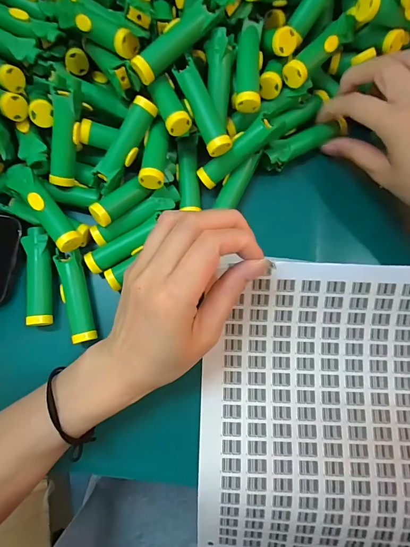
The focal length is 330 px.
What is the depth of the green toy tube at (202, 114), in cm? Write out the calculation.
Edge pixels: (183, 69), (223, 154)
Physical size ≈ 7.3 cm
Apparent size = √((223 − 183)² + (154 − 69)²) = 94 px
Distance = focal length × physical size / apparent size = 330 × 7.3 / 94 = 25.6 cm
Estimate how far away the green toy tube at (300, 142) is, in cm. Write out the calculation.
Edge pixels: (264, 165), (344, 119)
Physical size ≈ 8.2 cm
Apparent size = √((344 − 264)² + (165 − 119)²) = 92 px
Distance = focal length × physical size / apparent size = 330 × 8.2 / 92 = 29.4 cm
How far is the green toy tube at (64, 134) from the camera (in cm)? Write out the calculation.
Edge pixels: (64, 70), (63, 187)
Physical size ≈ 9.3 cm
Apparent size = √((64 − 63)² + (187 − 70)²) = 117 px
Distance = focal length × physical size / apparent size = 330 × 9.3 / 117 = 26.2 cm
